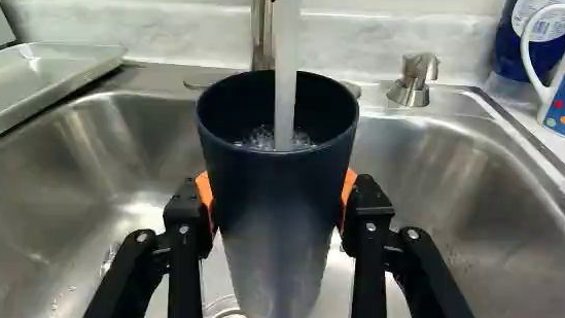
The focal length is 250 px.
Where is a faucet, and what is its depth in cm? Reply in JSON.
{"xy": [411, 92], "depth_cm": 31.7}
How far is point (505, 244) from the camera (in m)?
0.229
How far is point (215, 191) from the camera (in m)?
0.109
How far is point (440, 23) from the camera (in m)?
0.356
